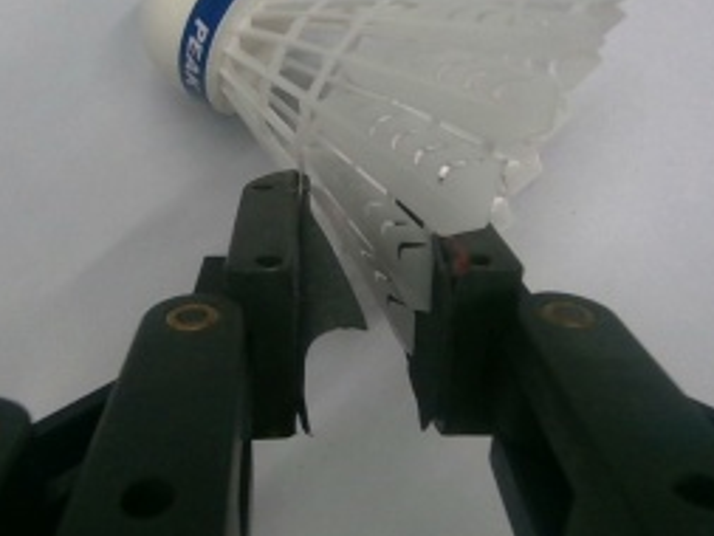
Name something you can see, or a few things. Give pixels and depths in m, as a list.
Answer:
- white feathered shuttlecock (382, 80): 0.094 m

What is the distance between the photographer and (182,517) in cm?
5.0

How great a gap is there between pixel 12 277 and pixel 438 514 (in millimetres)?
104

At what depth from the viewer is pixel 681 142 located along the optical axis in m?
0.140

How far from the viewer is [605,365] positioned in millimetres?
72

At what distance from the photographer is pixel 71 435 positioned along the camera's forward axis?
0.067 m

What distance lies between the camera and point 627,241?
0.454ft

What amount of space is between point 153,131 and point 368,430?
0.078 m

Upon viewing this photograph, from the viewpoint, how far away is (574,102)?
0.447ft

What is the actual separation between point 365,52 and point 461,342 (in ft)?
0.151

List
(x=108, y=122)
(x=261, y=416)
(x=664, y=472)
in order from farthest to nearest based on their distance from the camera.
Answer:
(x=108, y=122) → (x=261, y=416) → (x=664, y=472)

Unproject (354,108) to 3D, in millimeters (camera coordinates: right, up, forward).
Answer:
(-1, 25, 94)

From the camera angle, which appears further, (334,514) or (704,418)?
(334,514)

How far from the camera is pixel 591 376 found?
0.069m

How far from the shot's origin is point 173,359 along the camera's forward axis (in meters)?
0.068

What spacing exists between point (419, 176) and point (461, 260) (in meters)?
0.016

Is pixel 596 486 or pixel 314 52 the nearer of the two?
pixel 596 486

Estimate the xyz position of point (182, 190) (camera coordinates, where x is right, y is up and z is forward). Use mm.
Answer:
(-37, 16, 126)
